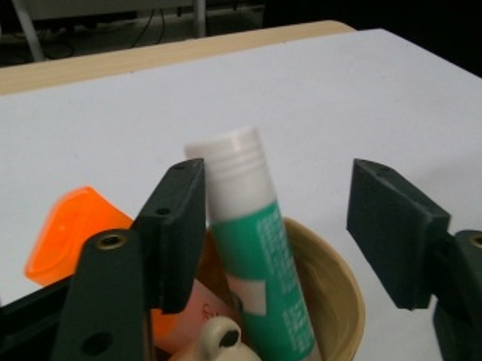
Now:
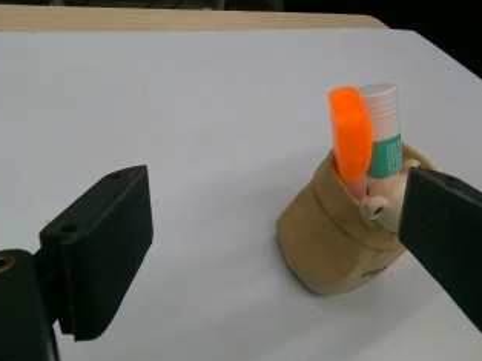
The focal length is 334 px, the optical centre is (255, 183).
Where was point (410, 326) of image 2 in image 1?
out of view
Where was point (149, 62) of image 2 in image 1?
[28, 128]
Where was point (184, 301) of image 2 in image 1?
out of view
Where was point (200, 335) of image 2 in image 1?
out of view
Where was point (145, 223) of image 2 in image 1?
on the gripper
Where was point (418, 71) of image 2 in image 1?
[385, 76]
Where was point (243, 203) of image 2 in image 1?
hidden
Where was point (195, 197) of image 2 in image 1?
hidden
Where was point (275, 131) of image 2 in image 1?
hidden
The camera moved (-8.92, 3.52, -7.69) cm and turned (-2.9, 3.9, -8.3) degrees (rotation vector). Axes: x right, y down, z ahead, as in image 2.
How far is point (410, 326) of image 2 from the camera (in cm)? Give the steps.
Same point in image 1: out of view, so can't triangulate
Depth ≈ 21.7 cm
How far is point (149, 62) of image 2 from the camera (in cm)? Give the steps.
Same point in image 1: (28, 128)
Lens distortion: small
With the camera's turn undone = (28, 128) rotated by (2.9, -3.9, 8.3) degrees = (2, 71)
Disparity in x = 2 - 149 = -147 px
Pixels from centre = 2 - 255 = -253 px
Depth = (focal length × move right - pixels from centre × move ahead) / disparity = (334 × (-8.92) - (-253) × (-7.69)) / (-147) = (-2979.28 - 1945.57) / (-147) = -4924.85 / (-147) = 33.5 cm
